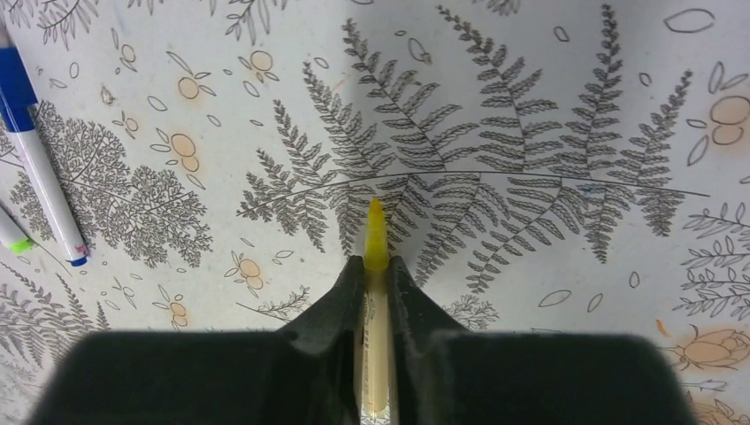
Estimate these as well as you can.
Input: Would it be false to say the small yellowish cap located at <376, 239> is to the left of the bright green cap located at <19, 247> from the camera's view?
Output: Yes.
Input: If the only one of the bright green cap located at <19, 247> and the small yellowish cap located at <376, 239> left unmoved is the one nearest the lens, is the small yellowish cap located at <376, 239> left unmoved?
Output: Yes.
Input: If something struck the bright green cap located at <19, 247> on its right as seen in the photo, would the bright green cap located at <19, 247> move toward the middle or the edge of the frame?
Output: The edge.
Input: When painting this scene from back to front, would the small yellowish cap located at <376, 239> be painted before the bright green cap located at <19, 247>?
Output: No.
